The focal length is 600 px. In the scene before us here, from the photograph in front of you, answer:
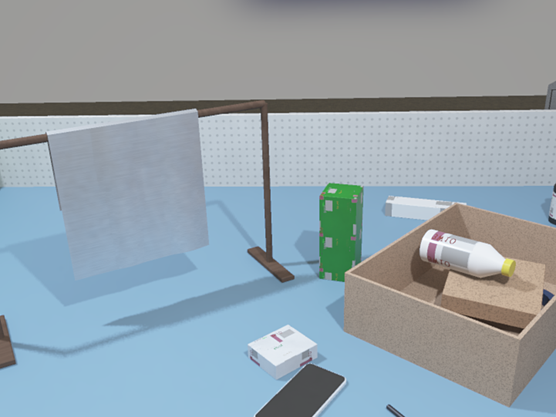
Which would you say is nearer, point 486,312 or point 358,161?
point 486,312

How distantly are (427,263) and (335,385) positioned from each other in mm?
424

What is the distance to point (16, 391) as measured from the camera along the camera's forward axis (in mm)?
946

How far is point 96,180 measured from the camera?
104.3cm

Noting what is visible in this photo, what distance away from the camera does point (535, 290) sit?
1.063 meters

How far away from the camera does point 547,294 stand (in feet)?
3.685

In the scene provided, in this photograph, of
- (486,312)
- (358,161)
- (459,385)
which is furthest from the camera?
(358,161)

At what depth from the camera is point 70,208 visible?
1034 millimetres

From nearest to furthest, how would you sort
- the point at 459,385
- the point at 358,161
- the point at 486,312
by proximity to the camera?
the point at 459,385
the point at 486,312
the point at 358,161

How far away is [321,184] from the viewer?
1741mm

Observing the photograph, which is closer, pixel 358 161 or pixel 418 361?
pixel 418 361

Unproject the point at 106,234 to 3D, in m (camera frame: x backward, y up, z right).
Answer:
(-1.081, -0.047, -0.311)

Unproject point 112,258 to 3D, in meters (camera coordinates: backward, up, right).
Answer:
(-1.101, -0.092, -0.306)

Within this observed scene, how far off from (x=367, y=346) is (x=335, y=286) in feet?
0.680

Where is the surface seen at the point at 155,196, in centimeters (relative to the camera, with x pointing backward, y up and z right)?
(-110.8, 2.1, -22.7)

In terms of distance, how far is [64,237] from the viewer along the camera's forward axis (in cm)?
146.7

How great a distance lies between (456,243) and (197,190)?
491 millimetres

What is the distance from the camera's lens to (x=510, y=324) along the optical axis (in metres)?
1.039

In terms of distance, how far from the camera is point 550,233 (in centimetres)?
117.3

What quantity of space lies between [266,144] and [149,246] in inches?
11.89

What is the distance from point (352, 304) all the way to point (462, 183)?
0.814 metres

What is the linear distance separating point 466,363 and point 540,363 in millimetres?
139
